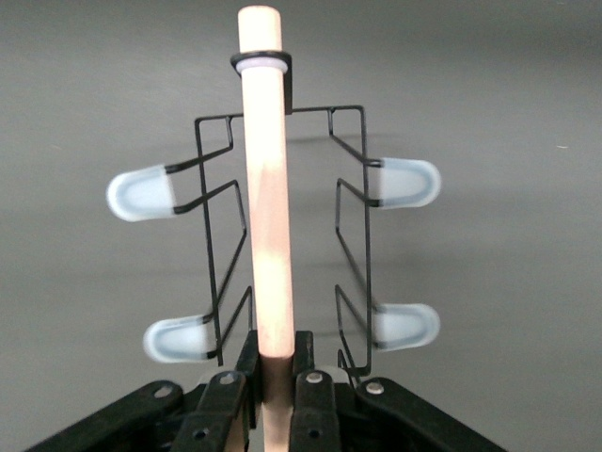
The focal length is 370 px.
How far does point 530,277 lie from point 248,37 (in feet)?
1.533

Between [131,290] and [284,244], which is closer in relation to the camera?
[284,244]

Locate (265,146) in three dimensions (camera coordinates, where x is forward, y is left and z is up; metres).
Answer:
(0.120, 0.013, 0.027)

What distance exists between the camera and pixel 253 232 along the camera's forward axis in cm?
12.6

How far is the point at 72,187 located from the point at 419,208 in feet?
1.315

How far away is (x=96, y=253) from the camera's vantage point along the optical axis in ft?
1.415

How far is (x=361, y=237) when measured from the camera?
434 mm

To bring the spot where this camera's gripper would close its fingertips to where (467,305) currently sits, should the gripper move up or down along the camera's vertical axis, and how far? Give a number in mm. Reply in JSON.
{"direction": "down", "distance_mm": 33}

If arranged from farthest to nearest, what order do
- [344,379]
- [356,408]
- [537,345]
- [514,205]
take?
[537,345], [514,205], [344,379], [356,408]

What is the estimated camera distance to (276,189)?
4.84 inches

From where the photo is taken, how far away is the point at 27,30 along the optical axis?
37.4cm

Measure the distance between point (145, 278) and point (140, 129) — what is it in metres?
0.174

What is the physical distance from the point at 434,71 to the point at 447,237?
0.621ft

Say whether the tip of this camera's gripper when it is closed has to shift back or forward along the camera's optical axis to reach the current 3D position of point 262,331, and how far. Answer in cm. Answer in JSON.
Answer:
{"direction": "back", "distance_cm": 3.1}

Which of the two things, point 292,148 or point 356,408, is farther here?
point 292,148

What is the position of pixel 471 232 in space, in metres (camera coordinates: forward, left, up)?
(0.436, -0.201, -0.002)

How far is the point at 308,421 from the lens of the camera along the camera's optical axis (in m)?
0.090

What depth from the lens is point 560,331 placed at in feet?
1.546

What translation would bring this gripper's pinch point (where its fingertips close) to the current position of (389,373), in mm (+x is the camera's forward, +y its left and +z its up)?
(314, -124, -126)

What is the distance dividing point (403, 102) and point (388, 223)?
0.449 ft

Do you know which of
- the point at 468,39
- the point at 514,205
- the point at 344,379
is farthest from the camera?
the point at 514,205

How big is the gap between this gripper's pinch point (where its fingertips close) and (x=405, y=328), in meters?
0.058

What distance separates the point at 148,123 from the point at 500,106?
390 mm

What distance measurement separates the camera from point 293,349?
139 mm

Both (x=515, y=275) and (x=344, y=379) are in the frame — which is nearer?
(x=344, y=379)

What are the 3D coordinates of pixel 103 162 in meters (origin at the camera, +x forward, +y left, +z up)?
(0.407, 0.225, 0.076)

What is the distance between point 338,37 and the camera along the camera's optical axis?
0.382m
